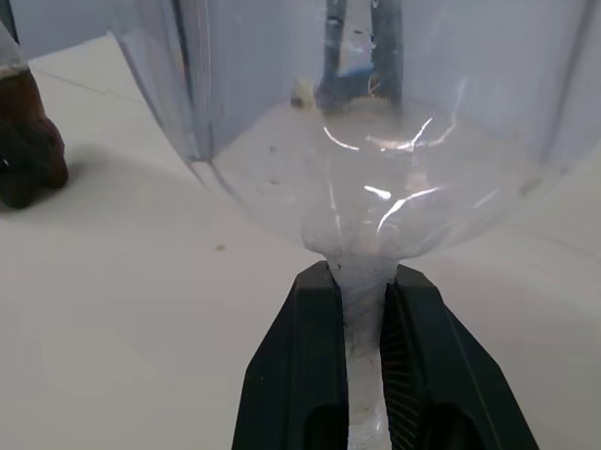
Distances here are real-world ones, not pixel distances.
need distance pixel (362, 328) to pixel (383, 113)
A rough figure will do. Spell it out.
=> four centimetres
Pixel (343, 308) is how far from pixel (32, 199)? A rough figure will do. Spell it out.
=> twenty-seven centimetres
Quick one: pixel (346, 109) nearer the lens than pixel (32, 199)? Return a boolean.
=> true
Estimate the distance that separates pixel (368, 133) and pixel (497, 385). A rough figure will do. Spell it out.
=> five centimetres
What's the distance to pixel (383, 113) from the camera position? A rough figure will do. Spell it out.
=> eight centimetres
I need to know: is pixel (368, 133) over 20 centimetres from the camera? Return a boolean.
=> false
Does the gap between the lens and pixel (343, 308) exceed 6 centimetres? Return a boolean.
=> true
